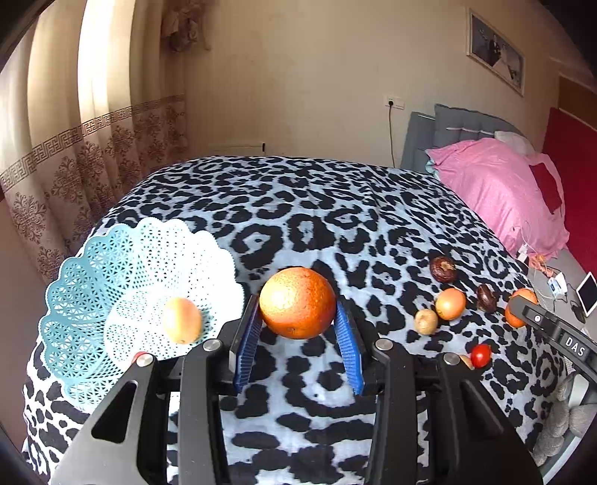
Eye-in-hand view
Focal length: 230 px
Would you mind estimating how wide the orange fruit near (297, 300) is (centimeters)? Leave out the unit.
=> 3.6
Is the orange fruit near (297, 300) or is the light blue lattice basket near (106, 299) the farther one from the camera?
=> light blue lattice basket
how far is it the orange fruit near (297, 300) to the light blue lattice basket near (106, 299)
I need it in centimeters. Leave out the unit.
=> 23.8
